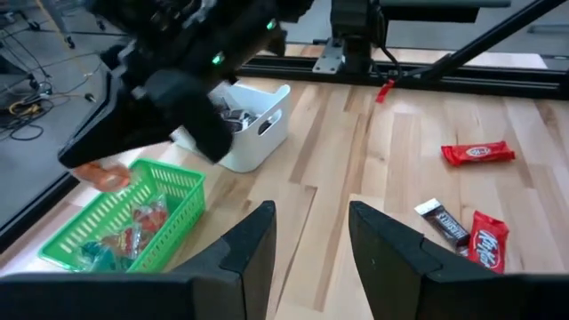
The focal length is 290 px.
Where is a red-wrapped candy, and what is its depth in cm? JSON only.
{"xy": [494, 151], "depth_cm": 38.9}
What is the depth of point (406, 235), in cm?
7.6
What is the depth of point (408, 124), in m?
0.471
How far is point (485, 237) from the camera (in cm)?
29.7
